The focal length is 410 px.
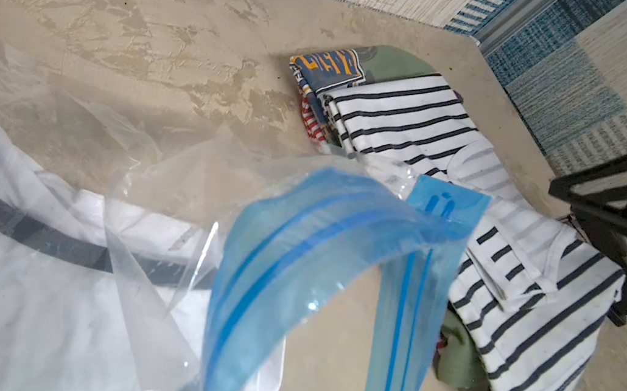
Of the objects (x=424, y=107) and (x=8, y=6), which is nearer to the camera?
(x=8, y=6)

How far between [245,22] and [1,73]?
27.2 centimetres

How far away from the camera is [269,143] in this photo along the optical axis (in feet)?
1.277

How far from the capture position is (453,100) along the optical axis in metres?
0.517

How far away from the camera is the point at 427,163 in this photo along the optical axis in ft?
1.444

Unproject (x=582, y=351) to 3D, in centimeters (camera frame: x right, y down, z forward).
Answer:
(21.3, 12.2, 41.2)

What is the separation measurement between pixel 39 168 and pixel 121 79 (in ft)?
0.366

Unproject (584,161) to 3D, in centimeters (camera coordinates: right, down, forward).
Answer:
(39.1, -4.8, 75.3)

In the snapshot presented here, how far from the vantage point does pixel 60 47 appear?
0.958 ft

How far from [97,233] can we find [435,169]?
322 mm

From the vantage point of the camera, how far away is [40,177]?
23.3 centimetres

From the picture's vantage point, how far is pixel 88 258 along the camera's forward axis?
229mm

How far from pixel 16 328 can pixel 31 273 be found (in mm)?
30

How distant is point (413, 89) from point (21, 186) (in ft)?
1.324

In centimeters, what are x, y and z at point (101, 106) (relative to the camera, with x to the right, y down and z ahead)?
(-16.5, -6.6, 29.1)

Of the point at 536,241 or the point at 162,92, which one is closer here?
the point at 162,92

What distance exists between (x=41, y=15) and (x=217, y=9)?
0.626ft

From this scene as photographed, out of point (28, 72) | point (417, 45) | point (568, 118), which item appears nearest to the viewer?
point (28, 72)

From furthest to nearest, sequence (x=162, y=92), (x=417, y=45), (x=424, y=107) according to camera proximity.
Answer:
1. (x=417, y=45)
2. (x=424, y=107)
3. (x=162, y=92)

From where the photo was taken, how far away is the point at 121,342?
21.9cm

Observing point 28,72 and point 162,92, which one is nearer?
point 28,72

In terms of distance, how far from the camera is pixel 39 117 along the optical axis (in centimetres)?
25.3

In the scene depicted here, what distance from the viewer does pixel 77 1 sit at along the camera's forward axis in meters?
0.323
